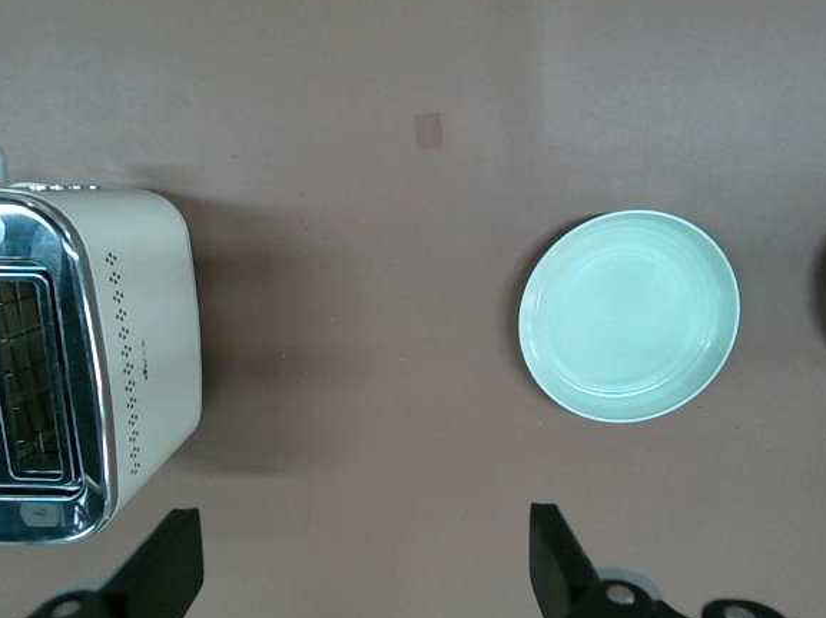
Would a gripper starting at the left edge of the image have less or more risk of hitting the toaster than one at the right edge?
more
What sign is the toaster's horizontal offset from centre if rightward counts as positive, positive or negative?
negative
